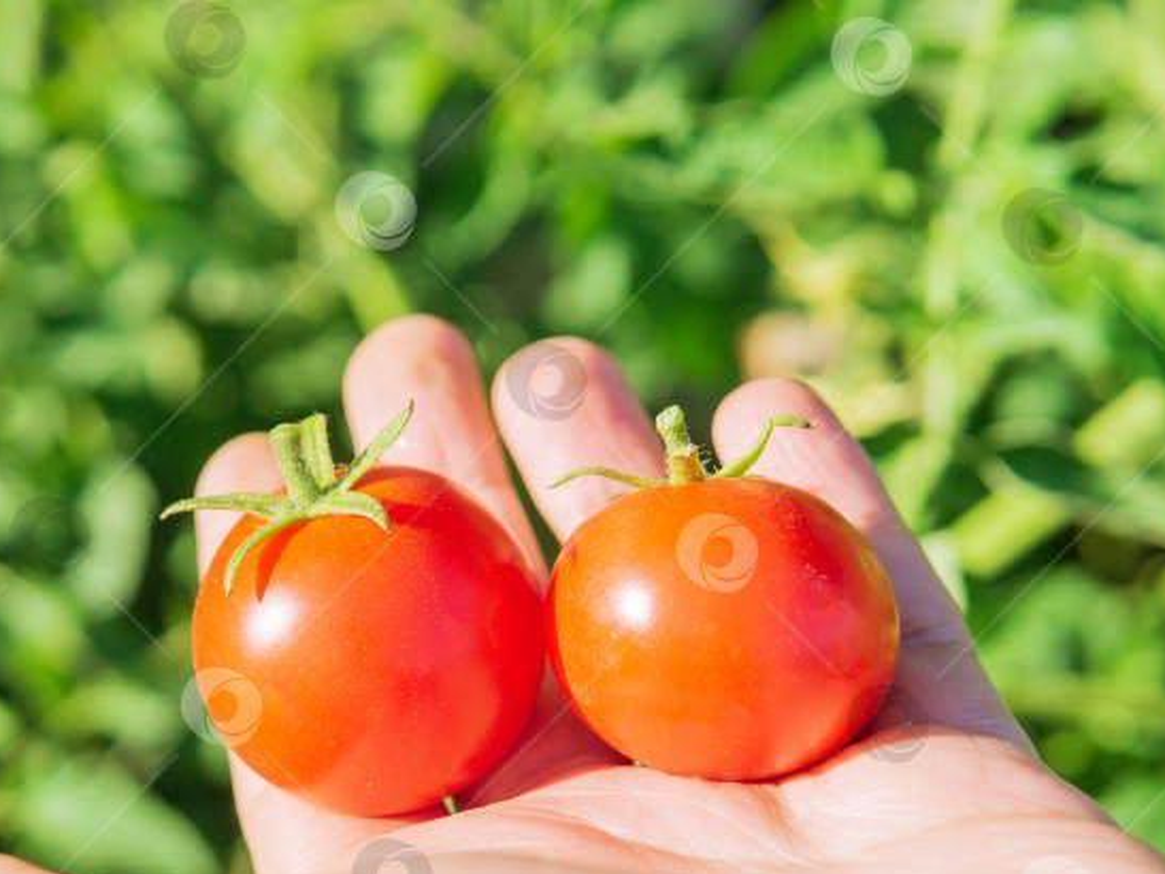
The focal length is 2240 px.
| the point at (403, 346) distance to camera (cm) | 29.6 |
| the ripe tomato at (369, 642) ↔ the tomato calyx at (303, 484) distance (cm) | 1.9 |
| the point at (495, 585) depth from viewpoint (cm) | 24.2 |
